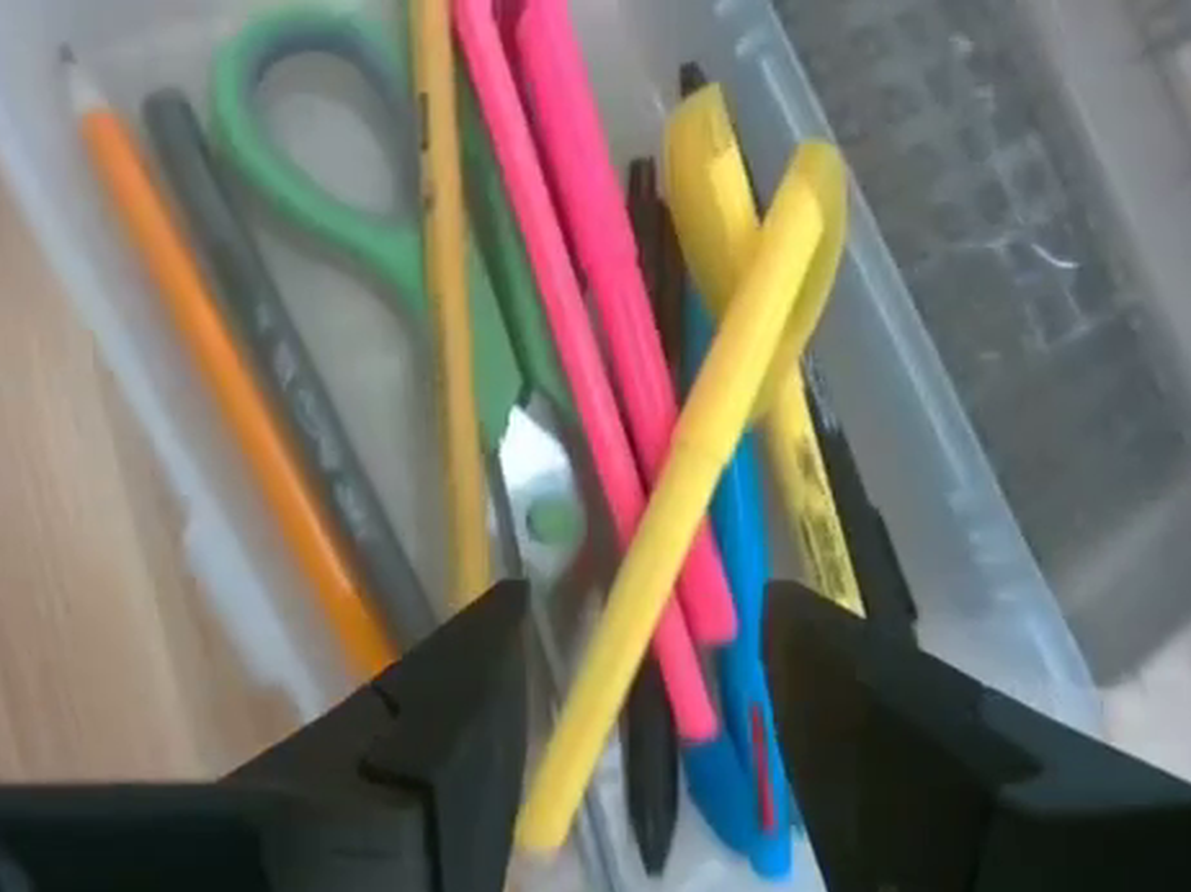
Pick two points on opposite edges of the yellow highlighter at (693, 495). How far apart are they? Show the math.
Actual span ≈ 13.7 cm
Opposite edges: (545, 851), (838, 152)
Apparent span = sqrt((838 - 545)^2 + (851 - 152)^2) = 758 px
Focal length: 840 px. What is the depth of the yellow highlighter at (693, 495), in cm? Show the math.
Depth = focal length * actual span / apparent span = 840 * 13.7 / 758 = 15.2 cm
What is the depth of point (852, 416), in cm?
17.9
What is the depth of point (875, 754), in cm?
7.5
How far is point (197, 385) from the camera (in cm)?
13.7
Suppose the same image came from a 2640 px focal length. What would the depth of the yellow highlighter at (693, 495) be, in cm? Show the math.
Depth = focal length * actual span / apparent span = 2640 * 13.7 / 758 = 47.7 cm
